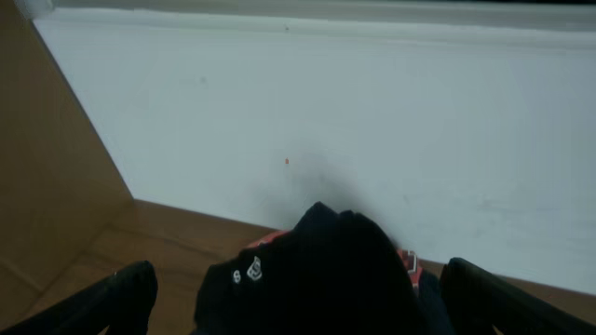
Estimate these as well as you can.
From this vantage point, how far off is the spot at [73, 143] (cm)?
About 49.1 centimeters.
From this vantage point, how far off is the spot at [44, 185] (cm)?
About 45.7 centimeters.
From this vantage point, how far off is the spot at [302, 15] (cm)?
About 31.6 centimeters.
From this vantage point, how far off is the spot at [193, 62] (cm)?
About 38.3 centimeters.
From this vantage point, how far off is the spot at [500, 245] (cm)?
About 43.2 centimeters.
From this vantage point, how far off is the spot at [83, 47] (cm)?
About 41.6 centimeters.
